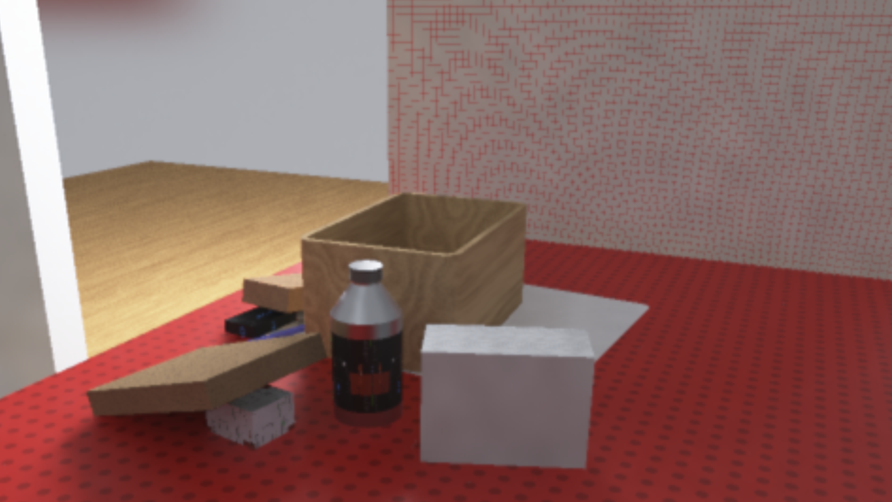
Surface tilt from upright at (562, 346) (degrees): 90 deg
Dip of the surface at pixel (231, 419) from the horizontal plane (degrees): 90 deg
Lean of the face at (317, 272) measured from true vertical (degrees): 0 deg
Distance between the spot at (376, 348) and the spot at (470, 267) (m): 0.184 m
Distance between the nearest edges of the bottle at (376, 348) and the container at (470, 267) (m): 0.074 m
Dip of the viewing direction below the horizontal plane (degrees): 15 deg
